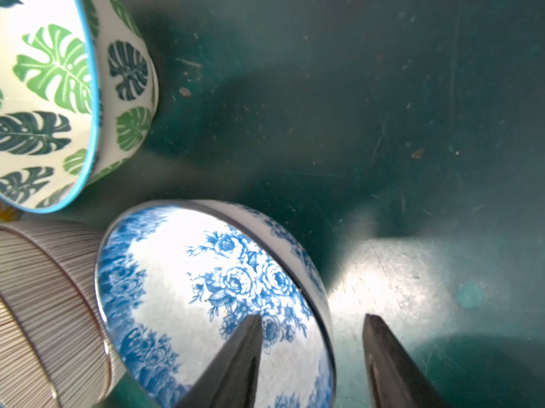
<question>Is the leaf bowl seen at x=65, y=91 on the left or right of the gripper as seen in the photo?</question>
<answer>Left.</answer>
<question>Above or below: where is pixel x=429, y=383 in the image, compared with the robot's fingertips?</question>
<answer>Below.</answer>
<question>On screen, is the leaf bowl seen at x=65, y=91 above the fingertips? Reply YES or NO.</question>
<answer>YES.</answer>
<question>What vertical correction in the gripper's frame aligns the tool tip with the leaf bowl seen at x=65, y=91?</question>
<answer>Up 8.1 cm.</answer>
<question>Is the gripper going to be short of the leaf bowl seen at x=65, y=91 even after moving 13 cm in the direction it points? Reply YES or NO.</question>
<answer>NO.</answer>
